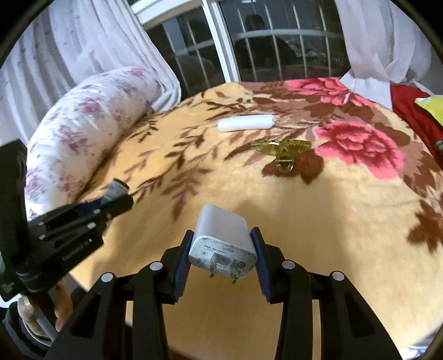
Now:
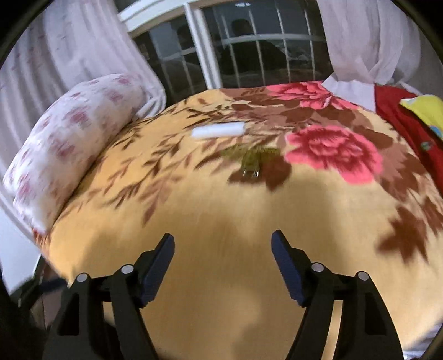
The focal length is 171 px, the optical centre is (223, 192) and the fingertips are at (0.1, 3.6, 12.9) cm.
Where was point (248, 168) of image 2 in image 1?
[282, 160]
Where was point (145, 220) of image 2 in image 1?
[176, 214]
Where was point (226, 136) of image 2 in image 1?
[254, 128]
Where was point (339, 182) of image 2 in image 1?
[368, 176]
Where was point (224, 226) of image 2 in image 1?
[265, 219]
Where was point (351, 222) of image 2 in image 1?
[383, 214]
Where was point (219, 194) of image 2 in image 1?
[255, 187]
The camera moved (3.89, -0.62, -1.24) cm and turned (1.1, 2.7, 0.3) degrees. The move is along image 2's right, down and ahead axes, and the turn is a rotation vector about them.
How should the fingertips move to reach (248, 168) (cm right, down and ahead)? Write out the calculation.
In image 1: (282, 160)
Lens distortion: too large to triangulate
Depth by eye: about 28.0 cm
Right of the camera = (x - centre x) * depth / focal length = (248 - 223) * 28.0 / 171 = 4.1 cm
Down from the camera = (y - centre y) * depth / focal length = (168 - 192) * 28.0 / 171 = -3.9 cm
Offset = (right, down, depth) - fingertips = (4.1, -3.9, 28.0) - (0.1, 3.6, 12.9) = (4.0, -7.5, 15.1) cm
Between the fingers? no
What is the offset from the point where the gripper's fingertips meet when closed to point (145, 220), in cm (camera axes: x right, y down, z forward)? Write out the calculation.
In image 1: (176, 214)
Lens distortion: too large to triangulate
Depth by eye: about 22.6 cm
Right of the camera: about -11.2 cm
Down from the camera: about 4.1 cm
Offset = (right, down, depth) - fingertips = (-11.2, 4.1, 22.6) - (0.1, 3.6, 12.9) = (-11.3, 0.5, 9.7) cm
Between the fingers? no
